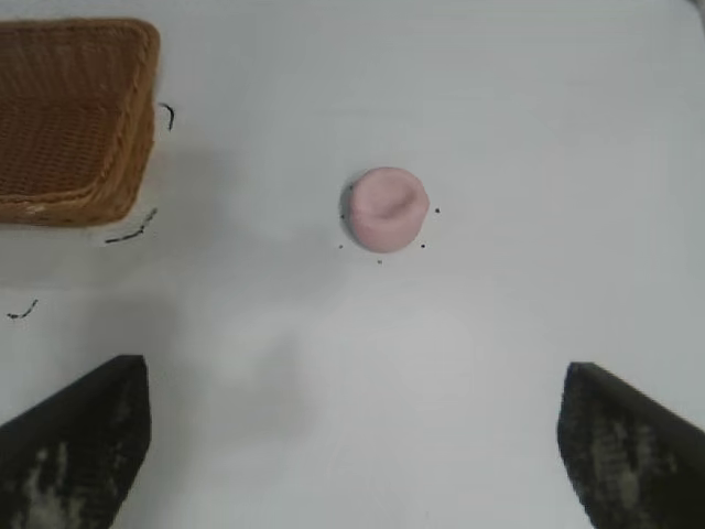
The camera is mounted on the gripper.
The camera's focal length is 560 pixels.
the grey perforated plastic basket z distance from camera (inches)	not in the image
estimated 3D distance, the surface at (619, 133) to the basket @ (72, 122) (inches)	19.1
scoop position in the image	scoop not visible
